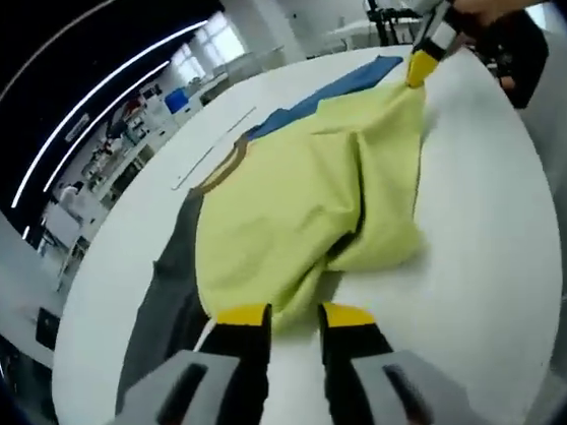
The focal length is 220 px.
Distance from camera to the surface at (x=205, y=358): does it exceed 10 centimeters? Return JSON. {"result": false}
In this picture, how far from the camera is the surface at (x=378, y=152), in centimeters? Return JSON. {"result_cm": 19.6}
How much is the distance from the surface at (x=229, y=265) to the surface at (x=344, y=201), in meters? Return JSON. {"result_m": 0.121}
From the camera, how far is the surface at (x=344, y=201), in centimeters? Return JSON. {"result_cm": 15.8}
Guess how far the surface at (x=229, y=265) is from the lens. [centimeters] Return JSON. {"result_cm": 19.7}
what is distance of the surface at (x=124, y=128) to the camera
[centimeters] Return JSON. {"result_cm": 418.6}
